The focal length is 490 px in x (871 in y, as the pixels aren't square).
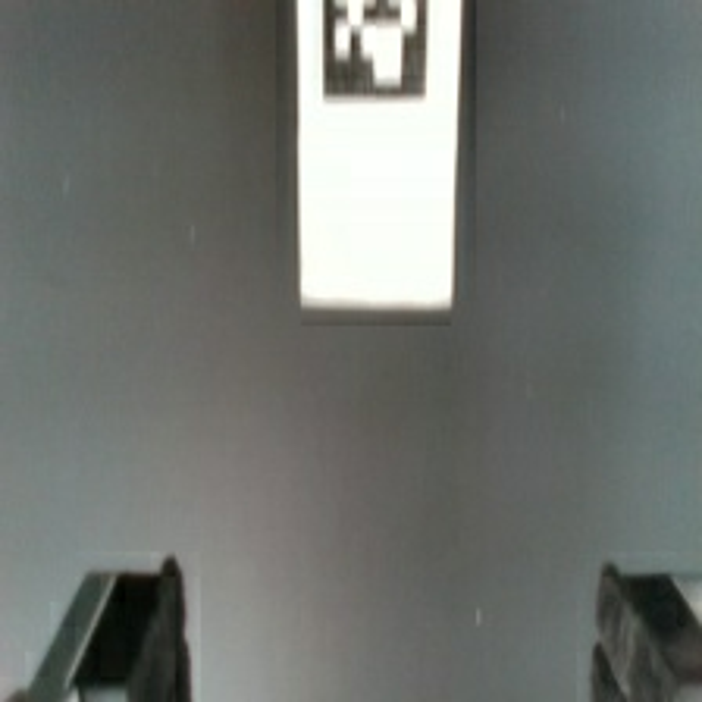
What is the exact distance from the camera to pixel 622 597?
7.6 centimetres

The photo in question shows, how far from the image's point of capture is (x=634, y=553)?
13.7cm

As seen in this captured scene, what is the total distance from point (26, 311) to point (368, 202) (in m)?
0.101

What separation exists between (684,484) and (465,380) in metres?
0.061

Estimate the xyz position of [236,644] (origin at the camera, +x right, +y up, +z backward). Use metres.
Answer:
(-0.035, -0.050, -0.147)

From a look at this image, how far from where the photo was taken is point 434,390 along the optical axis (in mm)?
133

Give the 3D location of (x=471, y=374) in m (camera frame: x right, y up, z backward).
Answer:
(0.031, -0.004, -0.132)

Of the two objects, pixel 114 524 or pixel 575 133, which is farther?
pixel 114 524

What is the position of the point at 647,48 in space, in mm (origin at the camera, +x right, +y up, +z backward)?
(70, 40, -120)

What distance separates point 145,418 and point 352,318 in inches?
2.37

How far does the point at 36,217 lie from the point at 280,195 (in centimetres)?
6.6

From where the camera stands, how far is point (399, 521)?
0.456 feet

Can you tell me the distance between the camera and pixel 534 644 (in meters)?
0.142

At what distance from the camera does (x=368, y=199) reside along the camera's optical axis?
0.320 ft

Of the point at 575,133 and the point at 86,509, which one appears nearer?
the point at 575,133

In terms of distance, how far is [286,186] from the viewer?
0.128 m

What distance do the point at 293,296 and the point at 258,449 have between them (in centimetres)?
2.7

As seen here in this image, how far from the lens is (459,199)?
12.6 centimetres

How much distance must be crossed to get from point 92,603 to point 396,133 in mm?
69

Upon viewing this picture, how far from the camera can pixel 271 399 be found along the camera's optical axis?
0.136 meters
